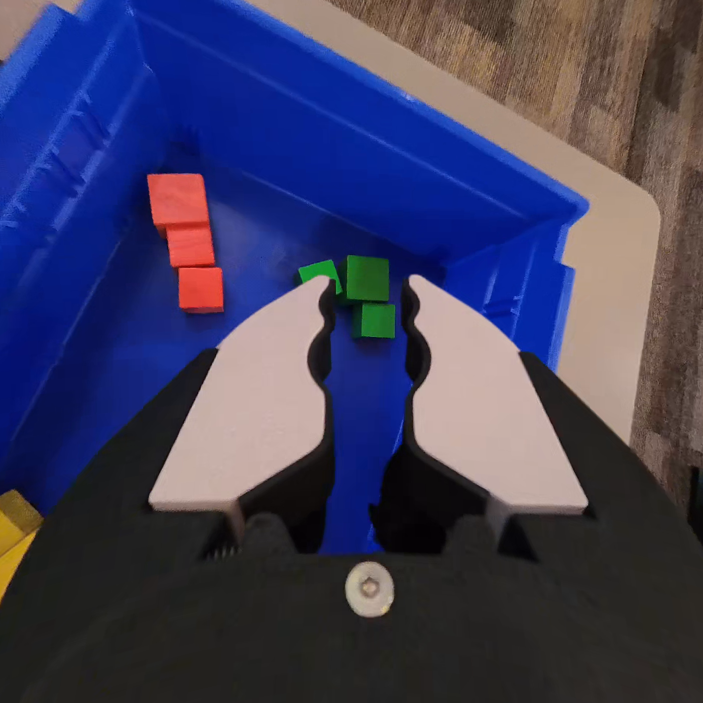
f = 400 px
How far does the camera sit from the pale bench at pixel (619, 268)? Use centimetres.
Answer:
About 30.9 cm.
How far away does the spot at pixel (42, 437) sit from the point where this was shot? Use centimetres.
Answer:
20.4 cm from the camera.
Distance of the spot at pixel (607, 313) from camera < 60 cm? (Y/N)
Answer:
Y
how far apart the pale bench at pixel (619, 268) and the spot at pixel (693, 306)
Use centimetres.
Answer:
That's roughly 141.7 cm.
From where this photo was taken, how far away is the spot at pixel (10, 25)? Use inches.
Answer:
8.0 in, roughly.
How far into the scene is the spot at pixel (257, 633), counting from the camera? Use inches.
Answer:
It's 2.0 in away.
